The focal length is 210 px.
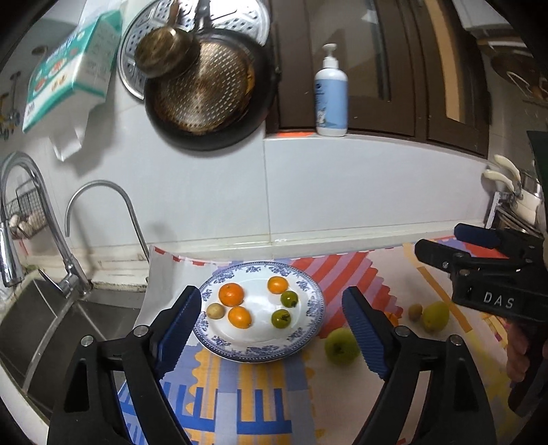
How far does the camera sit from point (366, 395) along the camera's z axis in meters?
0.179

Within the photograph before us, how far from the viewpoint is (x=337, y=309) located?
315mm

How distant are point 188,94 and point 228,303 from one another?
1.094ft

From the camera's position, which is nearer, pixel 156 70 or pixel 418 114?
pixel 156 70

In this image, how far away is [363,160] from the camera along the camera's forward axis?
0.354m

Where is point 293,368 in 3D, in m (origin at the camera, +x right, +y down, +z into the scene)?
(0.028, 0.175, 0.231)

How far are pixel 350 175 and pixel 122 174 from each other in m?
0.456

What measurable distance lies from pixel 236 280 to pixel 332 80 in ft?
1.332

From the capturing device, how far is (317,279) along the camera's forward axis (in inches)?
15.12

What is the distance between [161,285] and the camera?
13.23 inches

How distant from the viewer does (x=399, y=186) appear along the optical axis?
0.381m

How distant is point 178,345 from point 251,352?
0.668 ft

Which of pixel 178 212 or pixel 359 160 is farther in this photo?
pixel 178 212

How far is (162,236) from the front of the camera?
0.413m

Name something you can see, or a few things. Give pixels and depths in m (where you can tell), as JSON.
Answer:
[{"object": "desk", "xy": [337, 404], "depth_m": 0.178}, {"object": "sink", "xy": [51, 328]}, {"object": "green apple", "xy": [340, 346], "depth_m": 0.217}, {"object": "dark frying pan", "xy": [205, 89], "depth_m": 0.247}, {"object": "blue-and-white plate", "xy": [308, 328], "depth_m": 0.275}, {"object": "small brown fruit", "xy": [414, 312], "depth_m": 0.261}]

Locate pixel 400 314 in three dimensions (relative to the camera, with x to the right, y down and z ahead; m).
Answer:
(0.213, 0.135, 0.283)

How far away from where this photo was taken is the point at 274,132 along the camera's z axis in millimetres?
383
